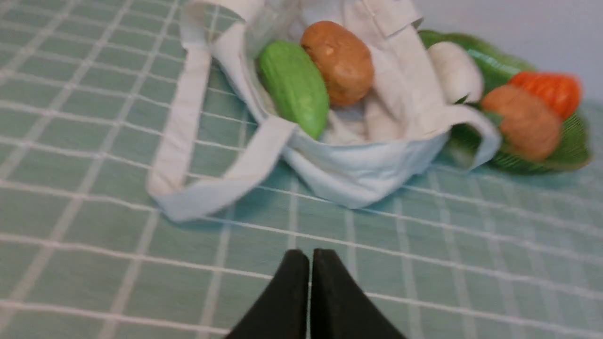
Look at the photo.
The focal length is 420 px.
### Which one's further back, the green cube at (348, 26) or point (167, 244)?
No green cube in view, so I can't say.

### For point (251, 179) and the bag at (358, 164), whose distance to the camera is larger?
Of the pair point (251, 179) and the bag at (358, 164), the one farther out is the bag at (358, 164).

